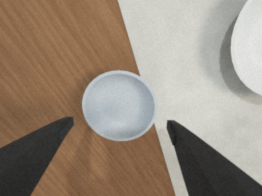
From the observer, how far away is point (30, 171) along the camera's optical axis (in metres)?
0.085

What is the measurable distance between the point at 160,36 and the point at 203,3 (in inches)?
1.86

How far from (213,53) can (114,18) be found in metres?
0.102

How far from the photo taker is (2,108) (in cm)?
20.9

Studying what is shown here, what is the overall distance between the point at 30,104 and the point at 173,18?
18.1 centimetres

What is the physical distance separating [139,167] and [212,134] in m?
0.096

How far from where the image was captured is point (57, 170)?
23.4cm

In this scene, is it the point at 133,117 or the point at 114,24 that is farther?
the point at 133,117

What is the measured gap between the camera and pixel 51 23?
0.577 ft

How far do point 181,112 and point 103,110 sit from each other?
0.086 metres

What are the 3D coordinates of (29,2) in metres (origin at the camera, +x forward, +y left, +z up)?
(0.170, 0.099, 0.094)

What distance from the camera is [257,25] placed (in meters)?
0.164

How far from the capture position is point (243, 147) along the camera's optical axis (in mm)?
209

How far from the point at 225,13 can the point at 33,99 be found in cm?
21.7

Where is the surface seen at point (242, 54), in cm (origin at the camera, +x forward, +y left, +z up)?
(16.9, -10.4, 4.1)

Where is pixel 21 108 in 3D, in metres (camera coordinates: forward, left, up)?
(0.208, 0.129, -0.012)

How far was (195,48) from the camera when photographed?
0.176m

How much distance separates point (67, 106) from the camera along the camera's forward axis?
204 mm

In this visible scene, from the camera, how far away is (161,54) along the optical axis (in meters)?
0.180
